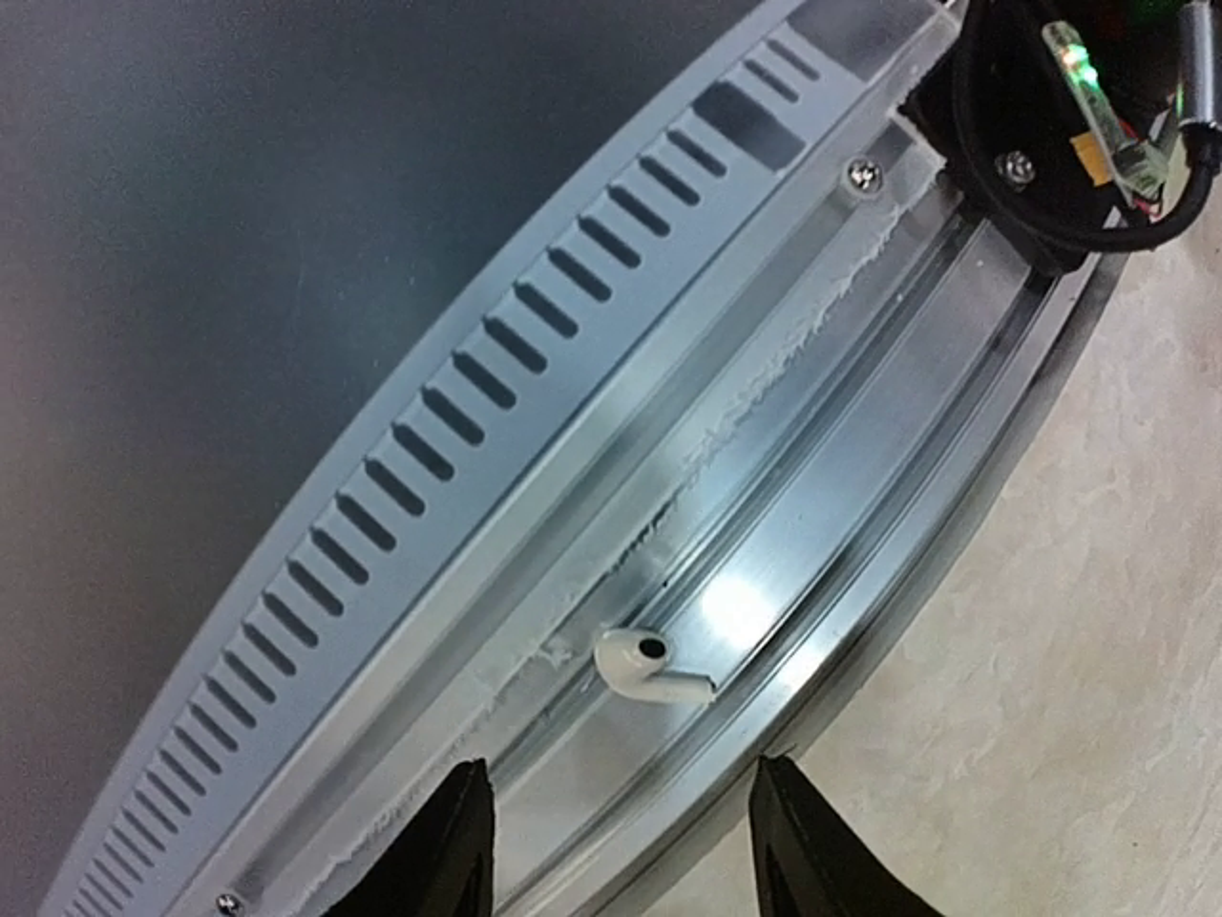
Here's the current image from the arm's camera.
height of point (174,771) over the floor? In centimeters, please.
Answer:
Roughly 0.0 cm.
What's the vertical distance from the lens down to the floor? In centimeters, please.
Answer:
Roughly 15.2 cm.
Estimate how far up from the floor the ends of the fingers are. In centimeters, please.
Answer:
Roughly 5.9 cm.
